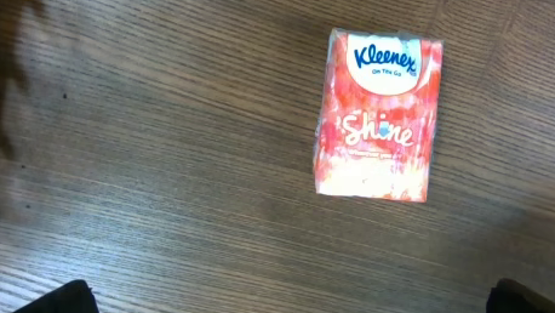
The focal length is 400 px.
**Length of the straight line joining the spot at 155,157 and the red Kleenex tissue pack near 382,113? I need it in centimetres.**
12.0 centimetres

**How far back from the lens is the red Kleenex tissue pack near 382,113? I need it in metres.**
0.173 metres

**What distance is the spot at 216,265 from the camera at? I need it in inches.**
8.9 inches

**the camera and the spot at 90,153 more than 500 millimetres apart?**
No

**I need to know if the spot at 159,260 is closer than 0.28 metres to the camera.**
Yes

